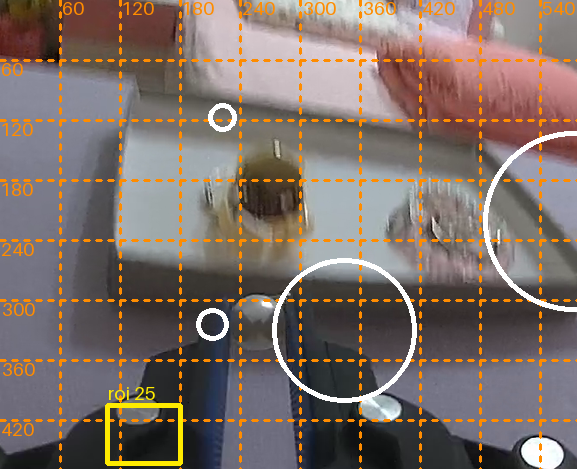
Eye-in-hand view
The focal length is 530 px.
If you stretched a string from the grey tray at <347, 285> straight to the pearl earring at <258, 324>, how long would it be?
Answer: The segment joining the grey tray at <347, 285> and the pearl earring at <258, 324> has a length of 15.4 cm.
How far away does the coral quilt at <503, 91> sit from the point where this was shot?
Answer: The coral quilt at <503, 91> is at a depth of 128.1 cm.
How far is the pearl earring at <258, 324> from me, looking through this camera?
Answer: The photo places the pearl earring at <258, 324> at a depth of 12.7 cm.
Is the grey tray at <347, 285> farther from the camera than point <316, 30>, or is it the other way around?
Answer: Comparing point <316, 30> and the grey tray at <347, 285>, the more distant object is point <316, 30>.
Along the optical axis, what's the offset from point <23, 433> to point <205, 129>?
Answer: Point <205, 129> is more remote from the camera than point <23, 433> by 23.0 cm.
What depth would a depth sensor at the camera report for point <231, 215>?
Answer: Point <231, 215> appears at a camera distance of 30.8 cm.
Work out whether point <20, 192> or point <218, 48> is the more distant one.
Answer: Comparing point <20, 192> with point <218, 48>, the object at greater depth is point <218, 48>.
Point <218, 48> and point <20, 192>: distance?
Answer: Point <218, 48> and point <20, 192> are 131.9 cm apart.
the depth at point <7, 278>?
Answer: In this image, the depth of point <7, 278> is roughly 24.9 cm.
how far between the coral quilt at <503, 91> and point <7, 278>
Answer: The actual distance between the coral quilt at <503, 91> and point <7, 278> is close to 131.3 cm.
